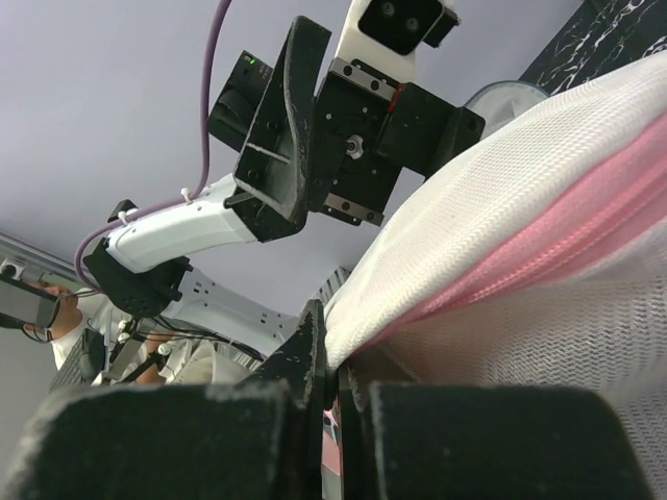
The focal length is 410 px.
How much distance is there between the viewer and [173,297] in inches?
19.78

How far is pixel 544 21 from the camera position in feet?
2.493

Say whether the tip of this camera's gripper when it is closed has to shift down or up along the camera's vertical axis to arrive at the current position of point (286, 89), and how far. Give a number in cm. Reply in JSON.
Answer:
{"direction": "up", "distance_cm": 10.7}

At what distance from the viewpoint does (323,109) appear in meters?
0.262

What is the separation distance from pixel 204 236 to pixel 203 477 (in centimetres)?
41.2

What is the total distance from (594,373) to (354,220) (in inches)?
7.60

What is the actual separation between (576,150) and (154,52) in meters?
0.756

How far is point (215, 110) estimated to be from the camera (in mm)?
315

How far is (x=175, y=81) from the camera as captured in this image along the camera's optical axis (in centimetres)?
70.8

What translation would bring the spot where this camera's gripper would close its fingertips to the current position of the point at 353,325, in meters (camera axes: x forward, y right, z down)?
(-0.049, 0.006, -0.002)

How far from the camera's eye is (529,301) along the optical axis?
124mm

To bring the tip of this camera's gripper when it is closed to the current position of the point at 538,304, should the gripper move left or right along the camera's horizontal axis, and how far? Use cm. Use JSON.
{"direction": "right", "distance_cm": 6.3}

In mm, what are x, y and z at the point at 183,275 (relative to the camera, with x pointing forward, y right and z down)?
(527, -199, 27)

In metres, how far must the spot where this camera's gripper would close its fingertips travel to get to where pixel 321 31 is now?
0.165

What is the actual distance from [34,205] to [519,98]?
886 mm

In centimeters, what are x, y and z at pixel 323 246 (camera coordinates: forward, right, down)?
(92.8, -3.2, -1.9)

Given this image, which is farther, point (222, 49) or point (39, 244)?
point (39, 244)

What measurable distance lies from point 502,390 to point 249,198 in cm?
35.4

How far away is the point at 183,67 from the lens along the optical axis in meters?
0.697

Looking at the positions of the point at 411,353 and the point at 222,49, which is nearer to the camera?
the point at 411,353

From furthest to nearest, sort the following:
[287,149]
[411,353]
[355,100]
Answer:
[355,100] > [287,149] > [411,353]

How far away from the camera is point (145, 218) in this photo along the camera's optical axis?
446 mm

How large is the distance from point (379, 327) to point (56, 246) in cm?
94.3

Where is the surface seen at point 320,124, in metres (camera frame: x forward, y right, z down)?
(0.261, -0.011, -0.083)

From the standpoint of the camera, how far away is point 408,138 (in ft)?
0.888

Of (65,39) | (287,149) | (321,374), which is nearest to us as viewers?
(321,374)

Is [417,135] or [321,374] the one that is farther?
[417,135]
